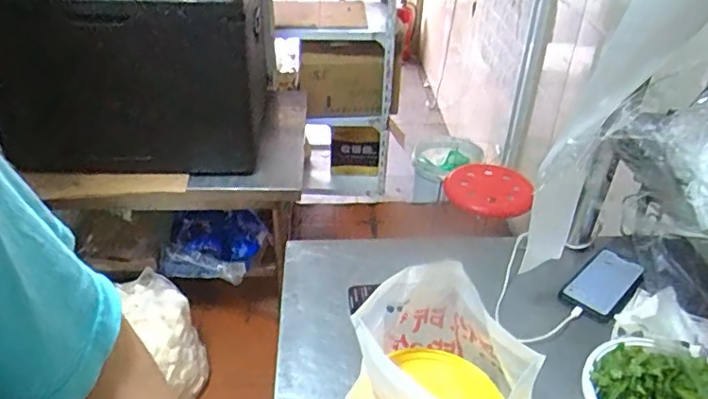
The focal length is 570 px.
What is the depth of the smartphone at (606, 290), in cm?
86.4
